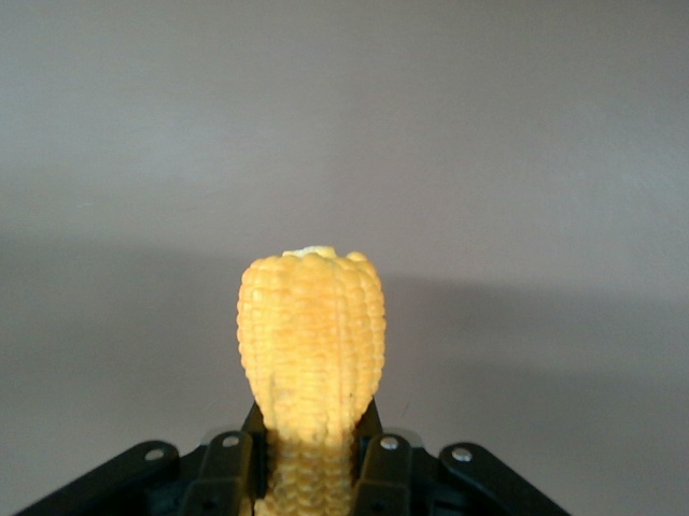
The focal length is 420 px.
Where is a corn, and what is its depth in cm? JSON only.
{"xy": [309, 306], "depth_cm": 12.9}
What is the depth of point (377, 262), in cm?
29.2
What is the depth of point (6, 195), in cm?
30.5
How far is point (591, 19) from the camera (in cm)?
26.5
